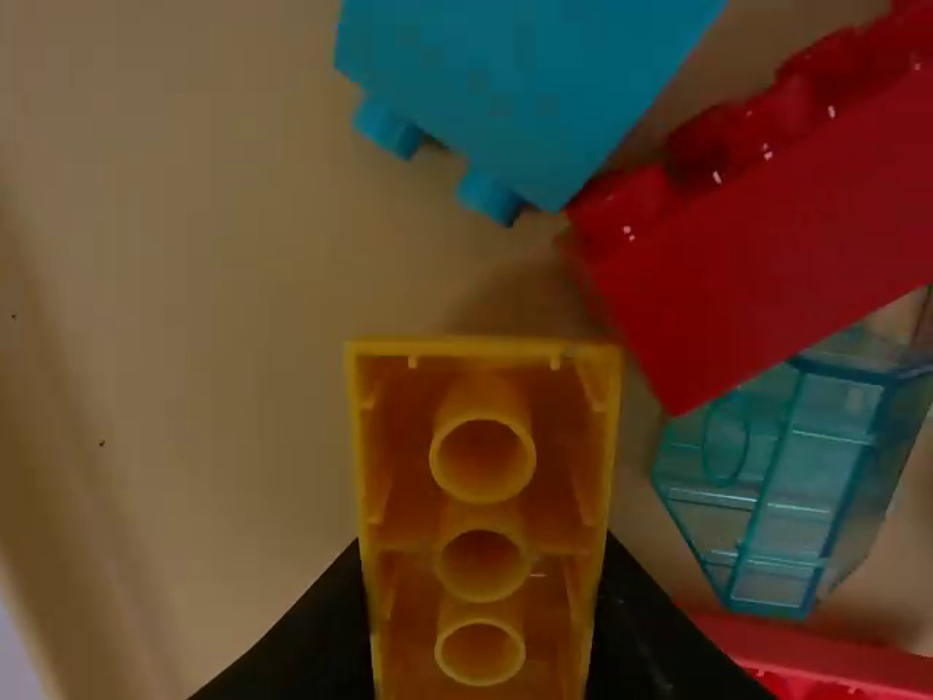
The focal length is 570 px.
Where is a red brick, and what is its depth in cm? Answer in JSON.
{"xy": [773, 219], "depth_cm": 6.0}
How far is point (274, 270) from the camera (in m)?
0.091
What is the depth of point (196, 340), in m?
0.094
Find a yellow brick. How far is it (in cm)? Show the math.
Location: (481, 511)
Edge pixels: (357, 518), (605, 518)
Apparent span = 605 - 357 = 248 px
Physical span ~ 3.2 cm
Depth = focal length * physical span / apparent span = 570 * 3.2 / 248 = 7.4 cm
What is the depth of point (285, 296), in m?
0.092
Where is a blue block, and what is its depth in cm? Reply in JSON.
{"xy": [510, 72], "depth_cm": 6.2}
